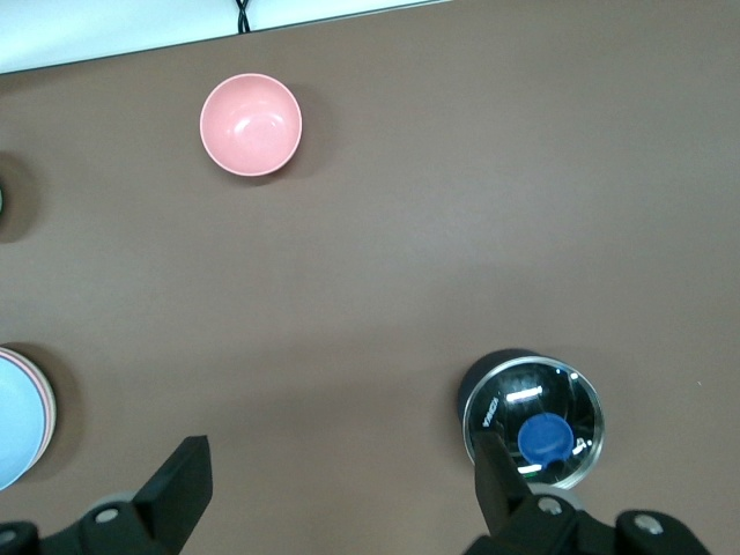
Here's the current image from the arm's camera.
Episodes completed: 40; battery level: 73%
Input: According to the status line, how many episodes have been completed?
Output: A total of 40 episodes have been completed.
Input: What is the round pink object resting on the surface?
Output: A pink bowl.
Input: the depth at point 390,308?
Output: 637 millimeters, roughly.
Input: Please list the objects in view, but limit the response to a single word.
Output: Kitchenware
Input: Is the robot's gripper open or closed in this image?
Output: The gripper is open.
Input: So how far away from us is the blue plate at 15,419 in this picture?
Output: 628 millimeters.
